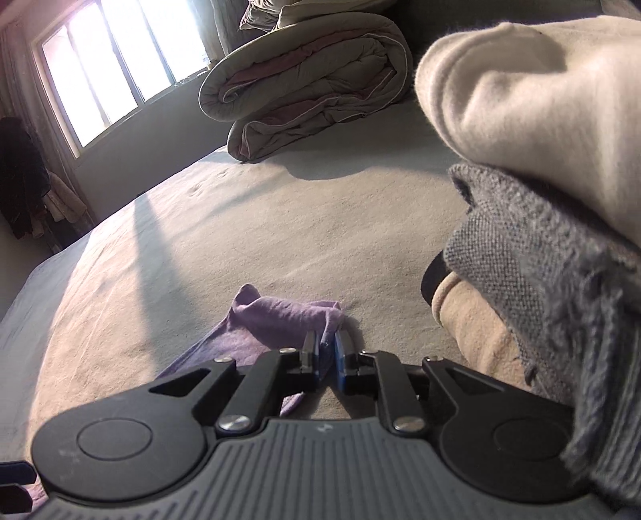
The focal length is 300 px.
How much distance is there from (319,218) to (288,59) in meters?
0.49

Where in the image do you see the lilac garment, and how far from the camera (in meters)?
[281,315], 0.165 meters

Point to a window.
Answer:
(119, 59)

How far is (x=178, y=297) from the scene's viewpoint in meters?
0.28

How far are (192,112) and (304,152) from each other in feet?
6.00

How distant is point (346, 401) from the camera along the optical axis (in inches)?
5.36

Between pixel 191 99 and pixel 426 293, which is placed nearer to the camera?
pixel 426 293

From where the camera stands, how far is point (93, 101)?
157.4 cm

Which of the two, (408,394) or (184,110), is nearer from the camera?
(408,394)

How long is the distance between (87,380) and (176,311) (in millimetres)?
141

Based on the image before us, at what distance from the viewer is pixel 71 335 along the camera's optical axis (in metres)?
0.33

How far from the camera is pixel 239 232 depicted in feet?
1.13

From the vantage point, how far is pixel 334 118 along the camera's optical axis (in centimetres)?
60.8

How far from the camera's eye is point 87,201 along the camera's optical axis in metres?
1.82

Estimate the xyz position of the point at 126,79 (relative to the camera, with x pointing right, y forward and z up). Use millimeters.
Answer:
(-1505, 1580, 1440)

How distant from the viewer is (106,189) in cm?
185.3

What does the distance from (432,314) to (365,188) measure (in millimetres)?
187

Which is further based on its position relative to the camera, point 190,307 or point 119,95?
point 119,95

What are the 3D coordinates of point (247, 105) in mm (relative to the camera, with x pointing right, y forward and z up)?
(-166, 576, 356)
